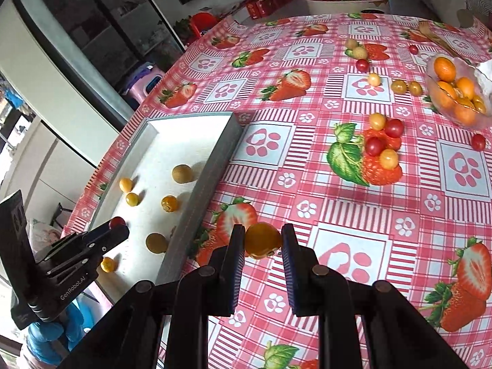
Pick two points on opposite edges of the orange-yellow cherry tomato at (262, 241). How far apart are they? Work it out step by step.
Real span ~ 2.1 cm
Edge pixels: (253, 224), (269, 255)
Apparent span = sqrt((269 - 253)**2 + (255 - 224)**2) = 35 px
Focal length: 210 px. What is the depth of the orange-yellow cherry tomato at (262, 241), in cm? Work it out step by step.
Distance from the camera = focal length * real span / apparent span = 210 * 2.1 / 35 = 12.6 cm
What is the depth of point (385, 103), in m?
0.228
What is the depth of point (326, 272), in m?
0.070
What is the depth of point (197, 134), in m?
0.319
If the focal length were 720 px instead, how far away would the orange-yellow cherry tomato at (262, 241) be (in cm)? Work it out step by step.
Distance from the camera = focal length * real span / apparent span = 720 * 2.1 / 35 = 43.2 cm
